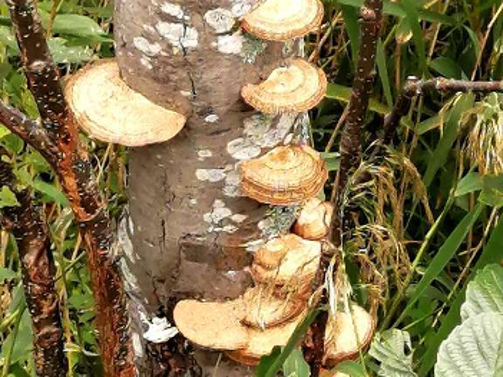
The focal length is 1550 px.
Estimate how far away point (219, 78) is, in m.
1.236
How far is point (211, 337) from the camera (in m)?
1.314
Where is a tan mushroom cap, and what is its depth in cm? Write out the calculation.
Position in the image: (118, 108)
Endpoints: (68, 82), (172, 136)
Size in pixels = √((172 - 68)² + (136 - 82)²) = 117 px
True size ≈ 9.4 cm
Distance = focal length × true size / size in pixels = 1550 × 9.4 / 117 = 124.5 cm
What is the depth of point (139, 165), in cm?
131.4
